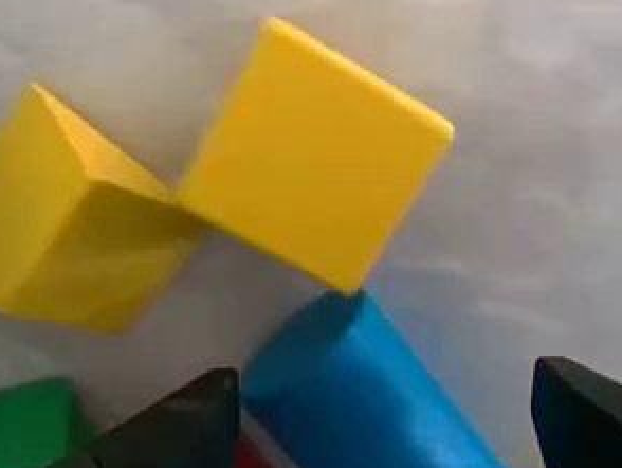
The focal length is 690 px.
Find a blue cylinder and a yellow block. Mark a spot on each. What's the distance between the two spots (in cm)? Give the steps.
Blue cylinder: at (345, 399), depth: about 11.3 cm
Yellow block: at (322, 149), depth: about 9.1 cm
Offset across the image: about 3.7 cm
Depth offset = 11.3 - 9.1 = 2.2 cm
Straight-line distance = sqrt(offset across the image^2 + depth offset^2) = sqrt(3.7^2 + 2.2^2) = 4.3 cm
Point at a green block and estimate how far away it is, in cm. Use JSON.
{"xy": [3, 433], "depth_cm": 13.5}
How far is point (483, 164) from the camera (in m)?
0.126
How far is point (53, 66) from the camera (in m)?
0.121
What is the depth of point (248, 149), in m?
0.091
